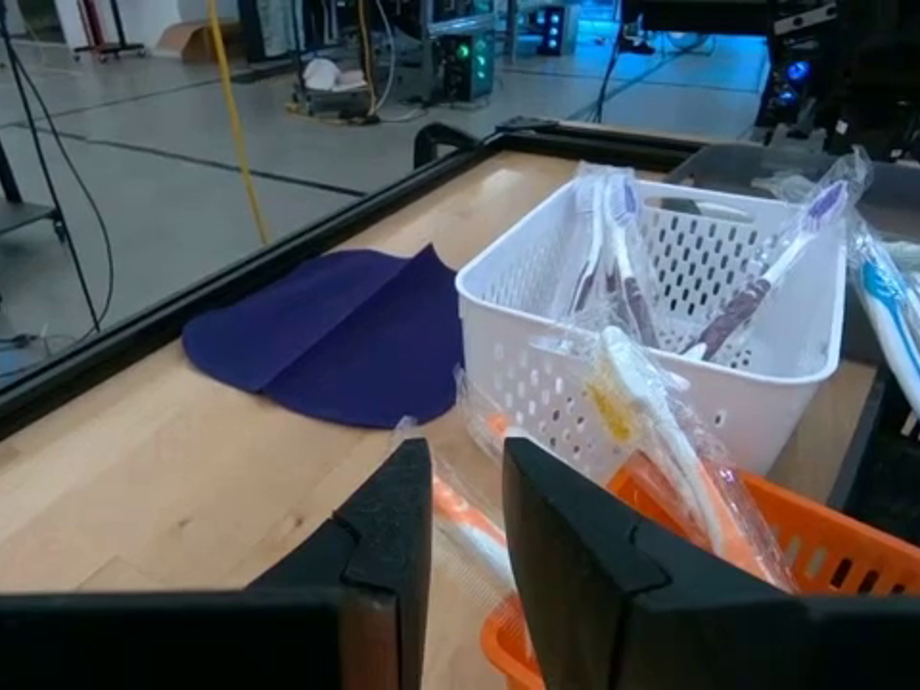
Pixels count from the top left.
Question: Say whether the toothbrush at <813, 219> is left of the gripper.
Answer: no

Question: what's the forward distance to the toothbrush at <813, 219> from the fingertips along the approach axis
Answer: 210 millimeters

